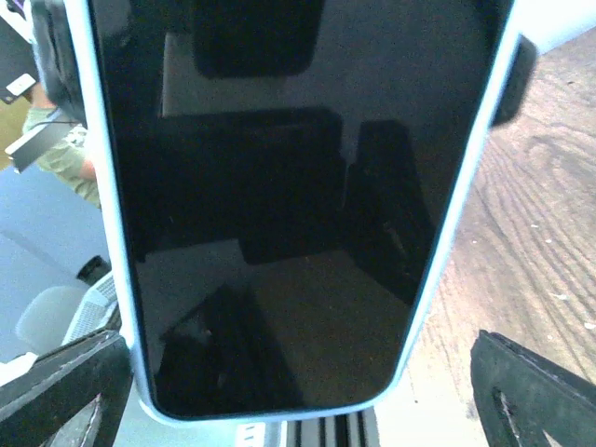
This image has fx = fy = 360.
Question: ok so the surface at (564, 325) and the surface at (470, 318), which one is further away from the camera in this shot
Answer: The surface at (470, 318)

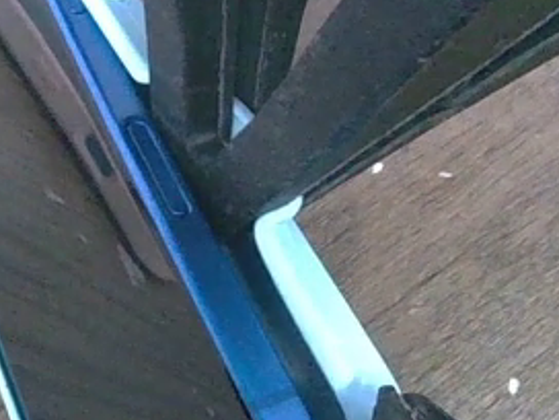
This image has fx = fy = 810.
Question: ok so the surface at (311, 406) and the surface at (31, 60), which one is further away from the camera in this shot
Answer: The surface at (31, 60)

